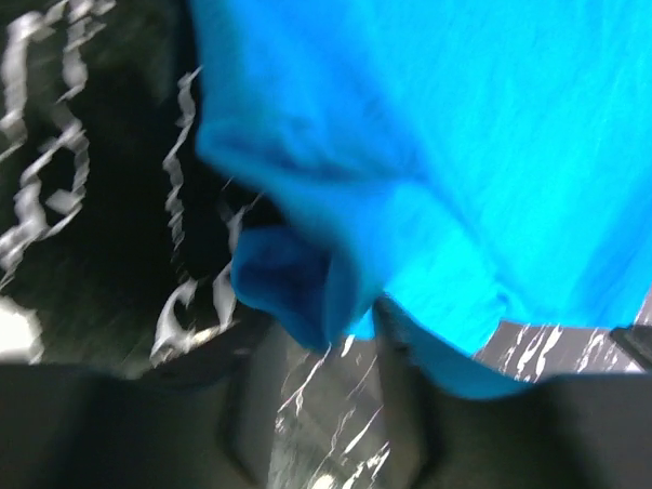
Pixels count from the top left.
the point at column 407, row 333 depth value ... 10.3 centimeters
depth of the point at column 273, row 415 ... 11.7 centimeters
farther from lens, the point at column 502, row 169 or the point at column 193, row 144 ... the point at column 502, row 169
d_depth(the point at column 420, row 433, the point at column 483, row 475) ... 2.1 centimeters
